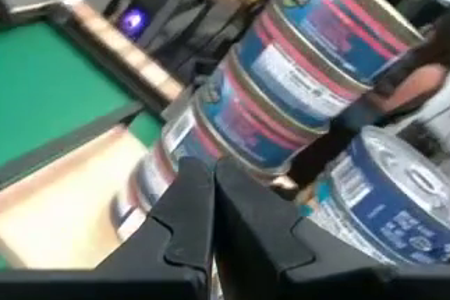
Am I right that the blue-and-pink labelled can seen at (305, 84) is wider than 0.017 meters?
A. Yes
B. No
A
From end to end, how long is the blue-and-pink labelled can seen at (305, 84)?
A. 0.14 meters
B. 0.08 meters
B
